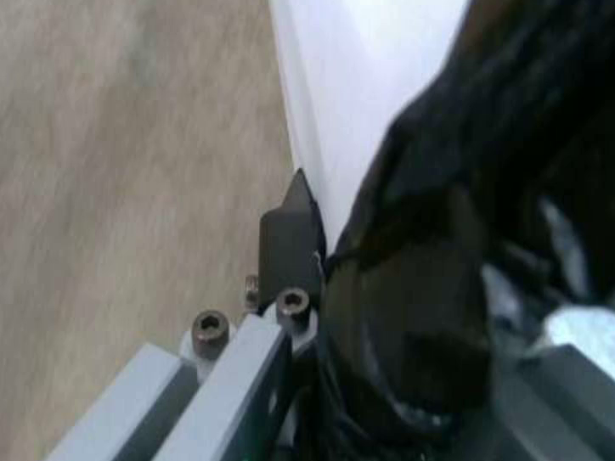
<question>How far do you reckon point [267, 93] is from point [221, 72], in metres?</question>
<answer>0.055m</answer>
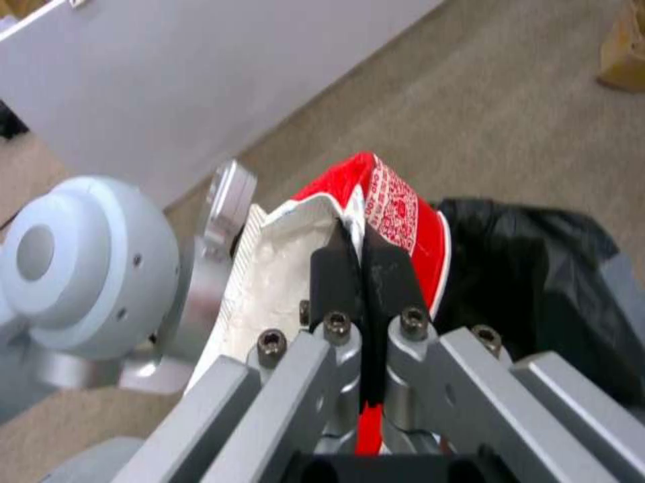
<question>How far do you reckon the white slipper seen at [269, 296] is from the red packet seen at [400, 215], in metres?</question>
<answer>0.065m</answer>
